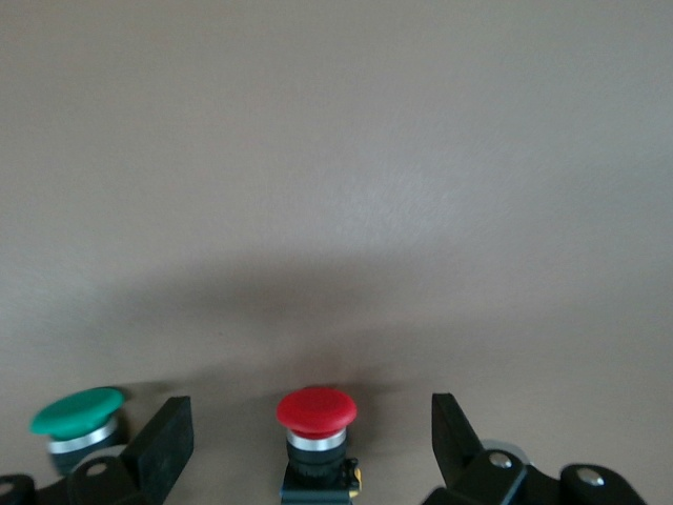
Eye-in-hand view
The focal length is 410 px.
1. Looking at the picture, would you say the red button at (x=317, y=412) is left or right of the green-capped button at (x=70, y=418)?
right
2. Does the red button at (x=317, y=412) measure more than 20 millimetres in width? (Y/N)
Y
